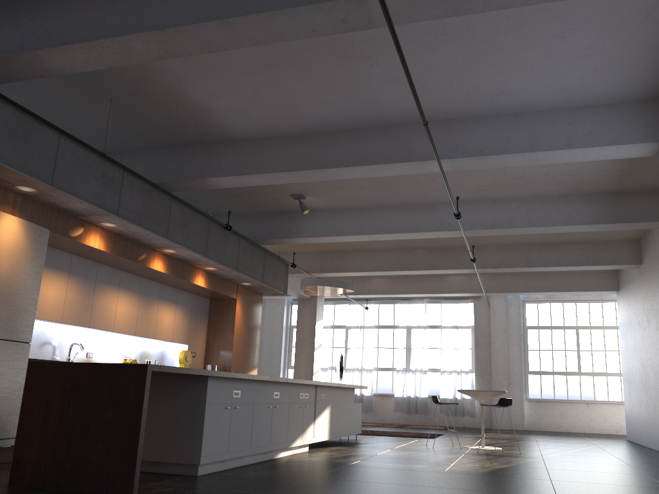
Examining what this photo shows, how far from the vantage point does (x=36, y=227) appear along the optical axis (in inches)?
239

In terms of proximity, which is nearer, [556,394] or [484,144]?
[484,144]

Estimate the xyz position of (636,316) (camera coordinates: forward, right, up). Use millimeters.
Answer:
(11866, 5881, -1194)

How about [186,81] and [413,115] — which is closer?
[186,81]

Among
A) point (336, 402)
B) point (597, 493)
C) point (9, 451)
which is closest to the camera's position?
point (597, 493)

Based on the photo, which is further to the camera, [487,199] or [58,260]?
[487,199]

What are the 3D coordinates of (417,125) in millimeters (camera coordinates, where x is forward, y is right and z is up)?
(6773, 762, 1597)

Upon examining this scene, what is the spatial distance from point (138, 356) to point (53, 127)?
4.34 metres

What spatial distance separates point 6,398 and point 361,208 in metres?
6.02

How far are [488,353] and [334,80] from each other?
499 inches

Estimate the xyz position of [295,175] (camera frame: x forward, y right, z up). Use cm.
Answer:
(721, -74, 107)

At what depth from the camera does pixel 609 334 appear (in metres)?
16.4

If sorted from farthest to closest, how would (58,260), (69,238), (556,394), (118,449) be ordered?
(556,394) → (58,260) → (69,238) → (118,449)

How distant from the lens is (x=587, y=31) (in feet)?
16.4

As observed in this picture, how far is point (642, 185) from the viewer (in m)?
8.47

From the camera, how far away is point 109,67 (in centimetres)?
493

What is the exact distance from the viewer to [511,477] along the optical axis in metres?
5.98

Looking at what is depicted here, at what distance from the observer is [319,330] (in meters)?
15.9

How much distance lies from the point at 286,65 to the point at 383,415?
13553 mm

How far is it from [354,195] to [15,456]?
20.1 feet

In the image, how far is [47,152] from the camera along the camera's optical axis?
571cm

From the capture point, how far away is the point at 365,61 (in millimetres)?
5585

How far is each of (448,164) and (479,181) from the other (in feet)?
6.53
